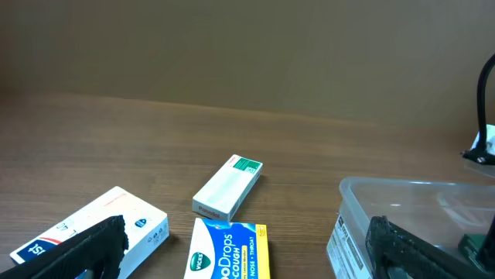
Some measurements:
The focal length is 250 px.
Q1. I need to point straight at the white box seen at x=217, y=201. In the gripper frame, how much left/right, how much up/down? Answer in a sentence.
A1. It's 3.7 cm left and 12.9 cm down in the gripper's frame.

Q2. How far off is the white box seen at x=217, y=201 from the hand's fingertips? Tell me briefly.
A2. About 21.7 cm straight-line.

